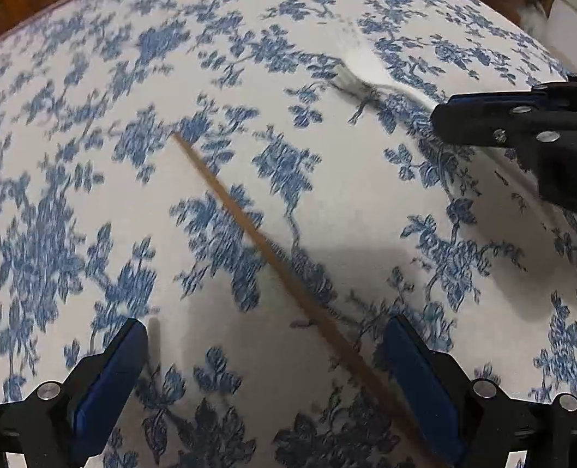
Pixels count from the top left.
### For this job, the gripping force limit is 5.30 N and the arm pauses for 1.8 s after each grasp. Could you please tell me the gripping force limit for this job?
The gripping force limit is 5.30 N.

### how far away is point x=94, y=122 from the camera in this shot
Roughly is fine. Say it as you would aloud.
eighteen centimetres

### how far the chopstick at pixel x=299, y=297 from point x=340, y=273
Roughly is fine. Say it as you would aloud.
two centimetres

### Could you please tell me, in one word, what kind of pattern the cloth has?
Floral

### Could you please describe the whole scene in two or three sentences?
A thin brown stick lies diagonally on a white cloth with a blue floral pattern. A pale, fork-like utensil is near the upper right. Dark gripper parts reach in from the bottom corners and the right edge.

### I'm trying to figure out if the chopstick at pixel x=299, y=297 or point x=78, y=212 is closer to the camera. Which?
the chopstick at pixel x=299, y=297

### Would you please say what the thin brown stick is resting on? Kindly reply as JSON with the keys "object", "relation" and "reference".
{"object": "thin brown stick", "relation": "on", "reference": "white and blue cloth"}

